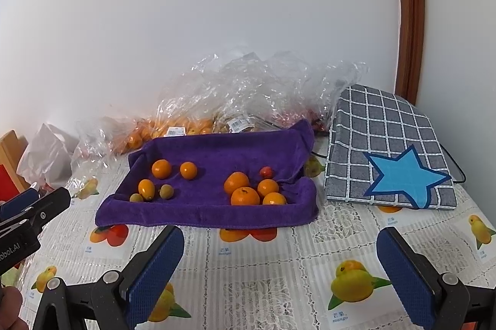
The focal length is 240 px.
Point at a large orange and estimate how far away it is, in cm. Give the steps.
Location: (238, 179)
Edge pixels: (224, 187), (247, 176)
Span in the image = √((247 - 224)² + (187 - 176)²) = 25 px
Real span ≈ 4.1 cm
Distance from the camera = focal length · real span / span in the image = 240 · 4.1 / 25 = 39.4 cm
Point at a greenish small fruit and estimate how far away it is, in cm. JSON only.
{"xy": [166, 192], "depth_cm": 36.7}
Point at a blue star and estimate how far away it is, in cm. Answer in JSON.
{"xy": [404, 174], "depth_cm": 36.8}
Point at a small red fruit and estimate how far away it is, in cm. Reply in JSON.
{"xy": [266, 172], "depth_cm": 39.8}
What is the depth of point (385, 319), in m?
0.200
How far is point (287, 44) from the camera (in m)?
0.552
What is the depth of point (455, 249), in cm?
25.6
